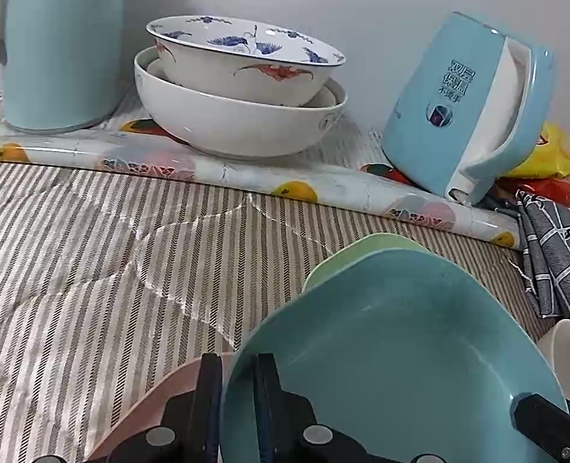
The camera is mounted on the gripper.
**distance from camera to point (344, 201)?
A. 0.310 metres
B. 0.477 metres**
A

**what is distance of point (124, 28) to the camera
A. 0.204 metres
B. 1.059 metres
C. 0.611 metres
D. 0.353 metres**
D

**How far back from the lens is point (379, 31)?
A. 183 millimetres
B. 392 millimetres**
B

